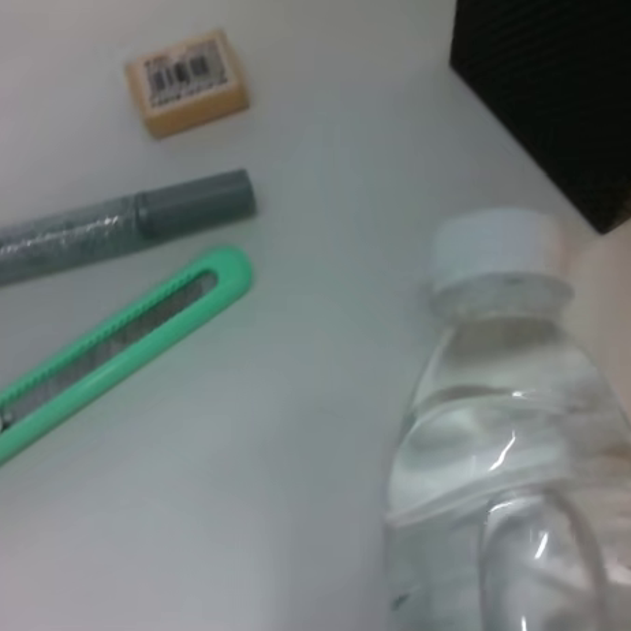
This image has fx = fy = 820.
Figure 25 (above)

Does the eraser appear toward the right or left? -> Left
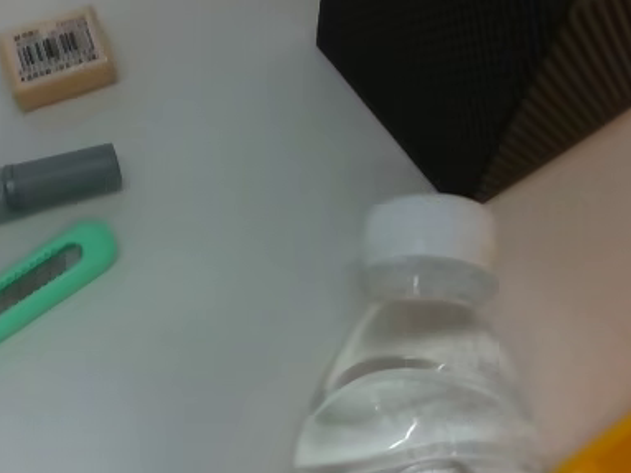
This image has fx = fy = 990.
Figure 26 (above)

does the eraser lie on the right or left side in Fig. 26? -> Left
